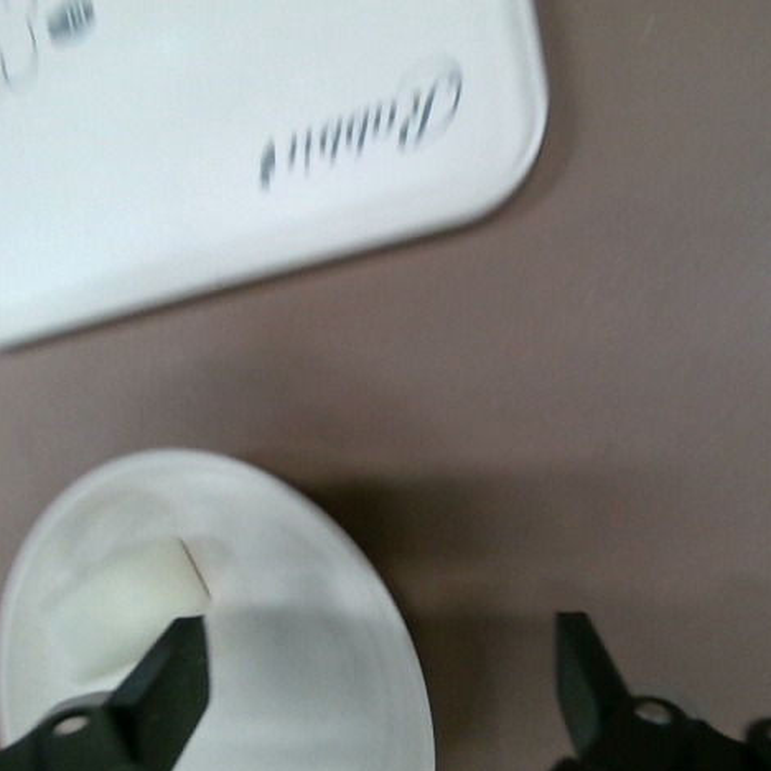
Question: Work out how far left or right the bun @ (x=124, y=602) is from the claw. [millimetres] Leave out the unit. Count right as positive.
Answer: -91

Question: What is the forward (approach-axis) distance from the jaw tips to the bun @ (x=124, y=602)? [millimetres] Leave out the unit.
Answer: 51

